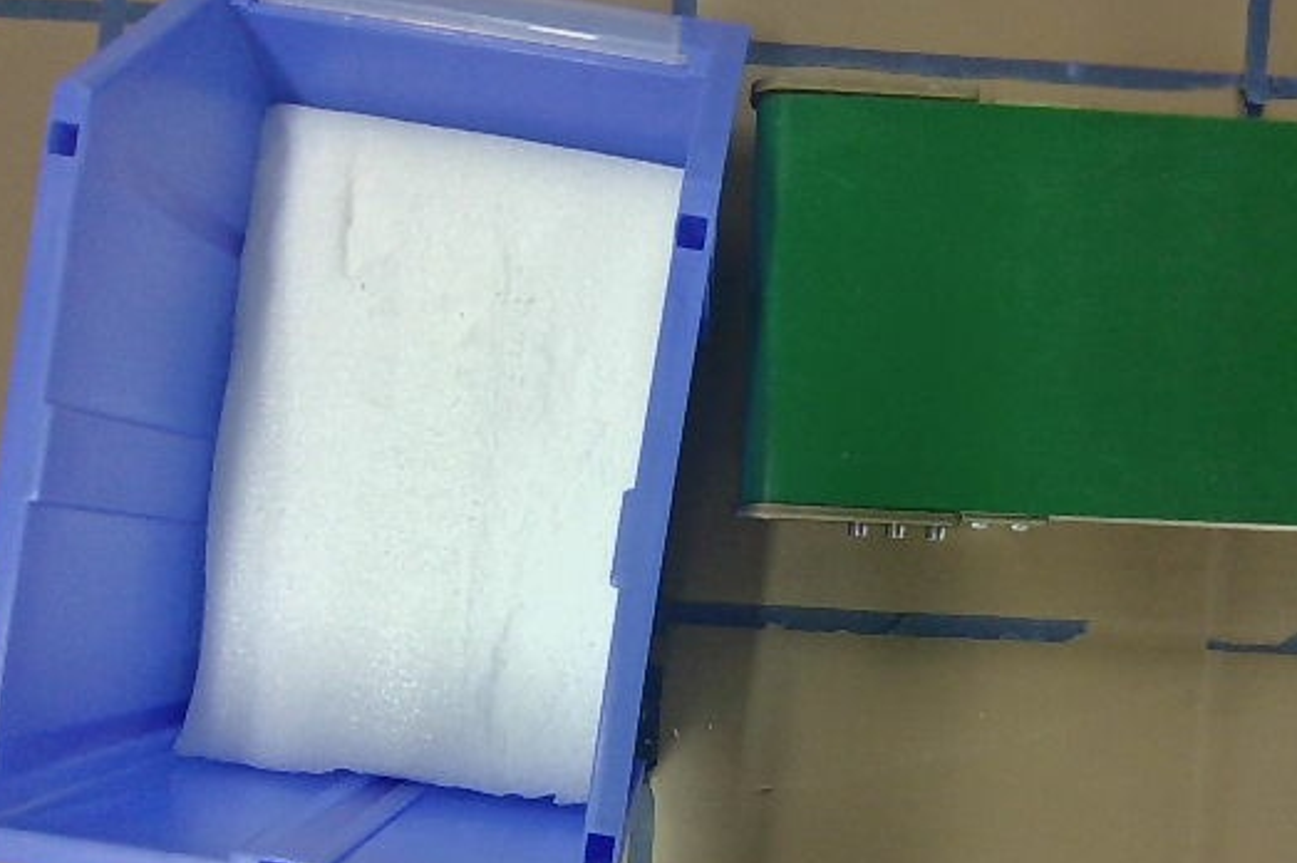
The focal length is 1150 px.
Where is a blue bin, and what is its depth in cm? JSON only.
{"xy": [68, 779], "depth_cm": 38.4}
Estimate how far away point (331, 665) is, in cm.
44.7
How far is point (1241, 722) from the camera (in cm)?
49.1
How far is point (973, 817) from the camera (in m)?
0.488
